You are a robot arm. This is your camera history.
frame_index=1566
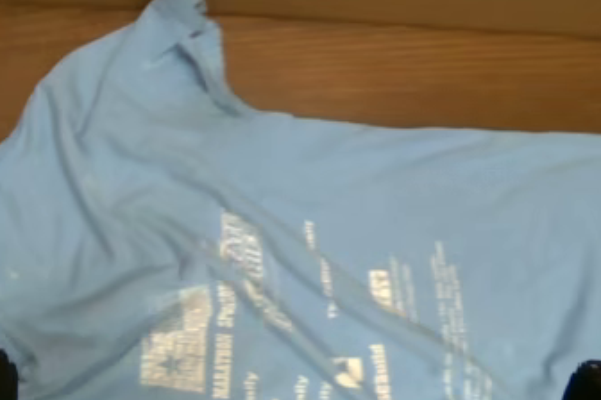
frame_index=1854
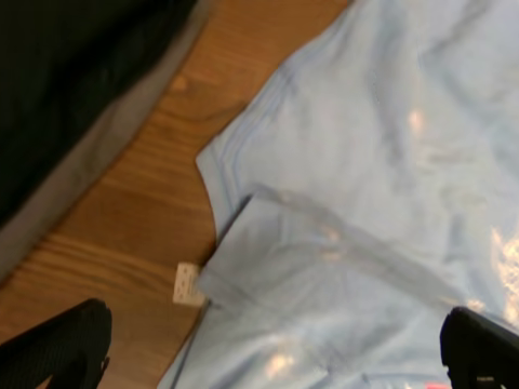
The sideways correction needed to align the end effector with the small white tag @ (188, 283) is 2 in to the left.
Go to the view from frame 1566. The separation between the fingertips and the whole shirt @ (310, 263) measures 16 in.
